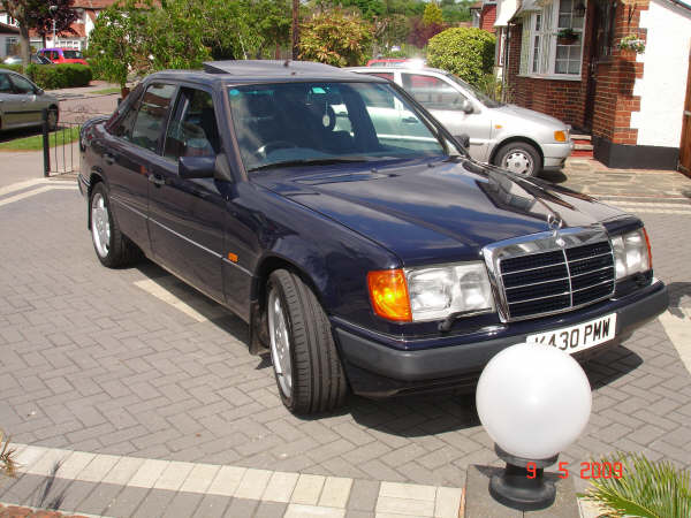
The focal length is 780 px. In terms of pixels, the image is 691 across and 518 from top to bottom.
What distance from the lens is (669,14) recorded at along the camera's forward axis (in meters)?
12.7

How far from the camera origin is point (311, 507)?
3398 millimetres

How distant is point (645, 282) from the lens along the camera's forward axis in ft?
14.6

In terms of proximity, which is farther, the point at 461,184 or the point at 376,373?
the point at 461,184

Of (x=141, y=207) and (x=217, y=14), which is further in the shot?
(x=217, y=14)

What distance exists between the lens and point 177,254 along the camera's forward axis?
217 inches

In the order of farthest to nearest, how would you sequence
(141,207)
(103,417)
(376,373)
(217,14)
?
(217,14) > (141,207) > (103,417) > (376,373)

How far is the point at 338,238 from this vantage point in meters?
3.82

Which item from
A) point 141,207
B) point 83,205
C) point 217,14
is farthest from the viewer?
point 217,14

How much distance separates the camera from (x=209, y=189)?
4941mm

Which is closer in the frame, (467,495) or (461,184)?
(467,495)

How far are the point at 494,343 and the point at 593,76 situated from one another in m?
13.8

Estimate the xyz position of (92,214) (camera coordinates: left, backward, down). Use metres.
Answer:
(2.43, -7.47, -0.43)

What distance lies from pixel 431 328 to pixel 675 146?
434 inches

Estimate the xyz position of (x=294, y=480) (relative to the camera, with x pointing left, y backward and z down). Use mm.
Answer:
(239, -3615, 1032)

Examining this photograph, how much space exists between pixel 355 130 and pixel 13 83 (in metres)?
16.7

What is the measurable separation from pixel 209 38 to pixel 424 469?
46.4 feet

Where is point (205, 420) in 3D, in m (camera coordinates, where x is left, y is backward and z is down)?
(0.77, -4.25, 0.89)

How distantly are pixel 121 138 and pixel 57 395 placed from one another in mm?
2750

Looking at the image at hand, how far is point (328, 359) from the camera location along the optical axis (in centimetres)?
391

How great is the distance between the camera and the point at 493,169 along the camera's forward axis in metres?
5.26

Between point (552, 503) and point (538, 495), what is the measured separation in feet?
0.19

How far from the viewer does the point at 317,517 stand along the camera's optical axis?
10.9 ft
